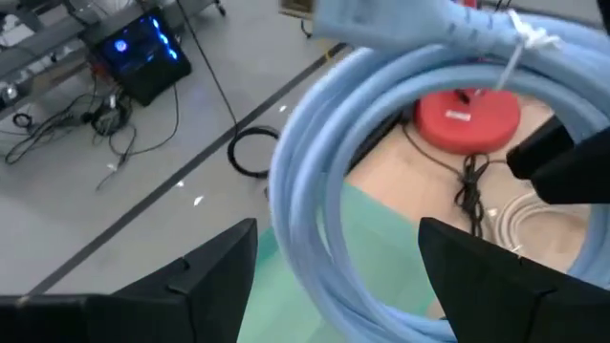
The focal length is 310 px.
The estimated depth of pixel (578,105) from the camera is 9.3 cm.
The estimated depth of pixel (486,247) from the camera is 7.9 cm.
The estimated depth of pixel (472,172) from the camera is 41.0 cm.
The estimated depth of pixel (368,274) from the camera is 36.8 cm.
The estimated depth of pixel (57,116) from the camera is 171.2 cm.
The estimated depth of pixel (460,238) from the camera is 8.6 cm.
